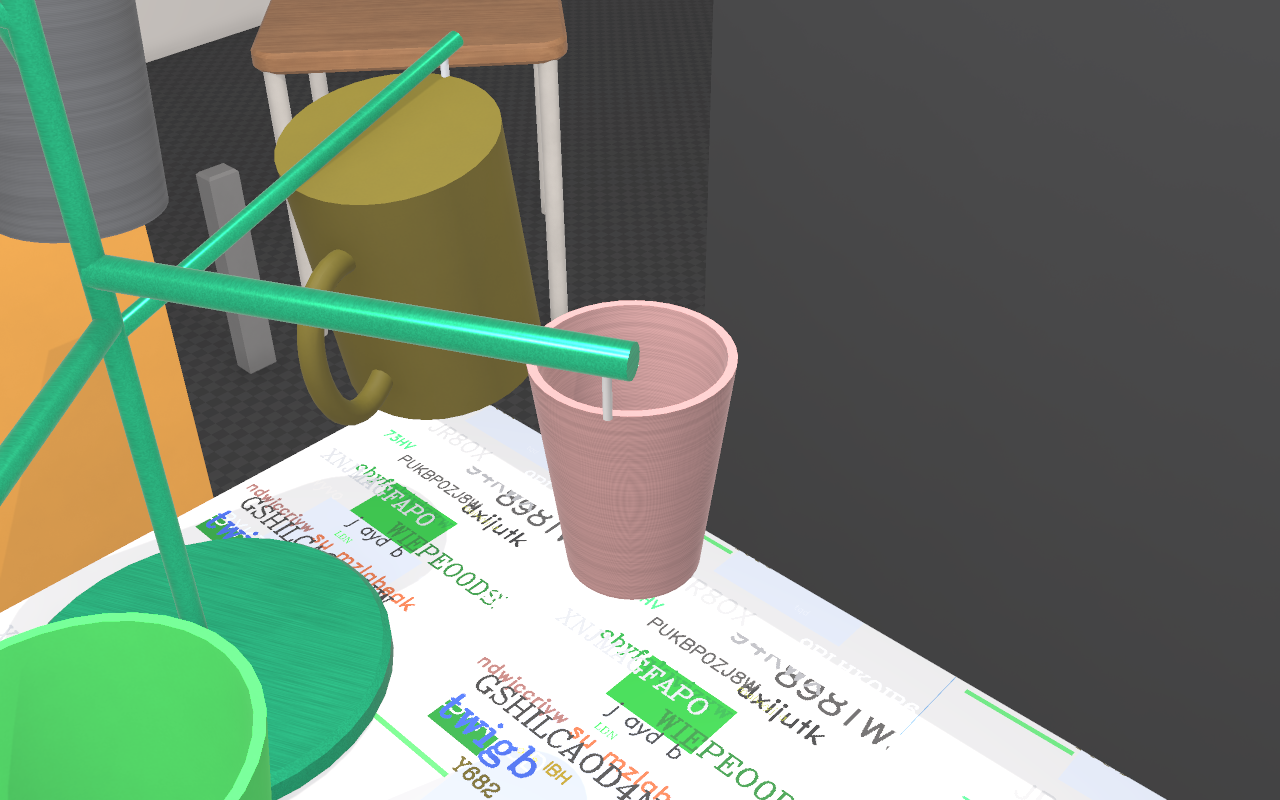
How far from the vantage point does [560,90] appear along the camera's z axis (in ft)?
9.40

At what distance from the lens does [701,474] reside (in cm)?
40.6

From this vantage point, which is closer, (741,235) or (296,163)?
(296,163)

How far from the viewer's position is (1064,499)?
744 mm

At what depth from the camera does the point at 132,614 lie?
1.079ft

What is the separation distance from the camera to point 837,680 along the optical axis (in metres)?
0.52

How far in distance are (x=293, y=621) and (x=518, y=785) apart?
0.395ft

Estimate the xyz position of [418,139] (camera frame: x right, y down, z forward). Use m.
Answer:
(-0.082, -0.097, 0.481)

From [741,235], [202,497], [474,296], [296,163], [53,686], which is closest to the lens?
[53,686]

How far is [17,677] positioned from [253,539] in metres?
0.25

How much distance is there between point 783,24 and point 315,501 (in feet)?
1.22

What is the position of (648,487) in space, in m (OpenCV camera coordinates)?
(0.003, 0.027, 0.397)

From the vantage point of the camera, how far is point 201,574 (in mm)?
552

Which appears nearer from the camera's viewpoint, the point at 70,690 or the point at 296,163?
the point at 70,690

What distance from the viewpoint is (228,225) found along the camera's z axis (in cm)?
45.0

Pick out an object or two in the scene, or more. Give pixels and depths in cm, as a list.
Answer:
- cup [637, 458]: 38.8 cm

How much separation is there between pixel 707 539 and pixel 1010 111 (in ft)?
0.90

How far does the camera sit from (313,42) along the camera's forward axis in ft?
5.93
